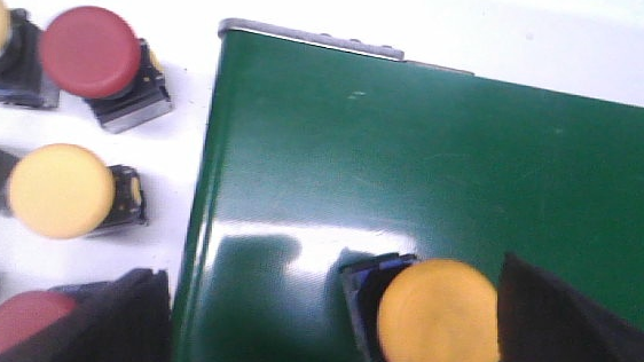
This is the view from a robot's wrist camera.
From this view, does the red button at 89,47 appear wider than 70 millimeters? (yes/no)
Answer: no
In the image, should the red button at 89,47 move up or down to reach the yellow button at 437,320?
Answer: down
Compared to the red button at 89,47, does the yellow button at 437,320 lie to the left or the right in this wrist-camera image?
Answer: right
